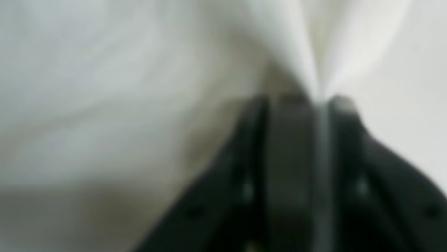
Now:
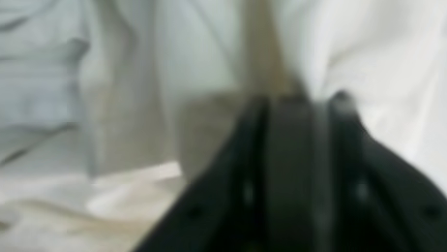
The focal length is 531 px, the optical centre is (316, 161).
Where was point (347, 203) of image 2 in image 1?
on the gripper
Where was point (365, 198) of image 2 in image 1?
on the gripper
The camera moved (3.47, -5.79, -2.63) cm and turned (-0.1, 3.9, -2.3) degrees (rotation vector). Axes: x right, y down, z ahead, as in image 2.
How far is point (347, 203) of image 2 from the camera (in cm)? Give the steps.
Match in image 1: it moves with the camera, so can't triangulate
Depth ≈ 9.6 cm
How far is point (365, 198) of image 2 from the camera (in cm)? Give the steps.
Match in image 1: it moves with the camera, so can't triangulate
Depth ≈ 9.4 cm
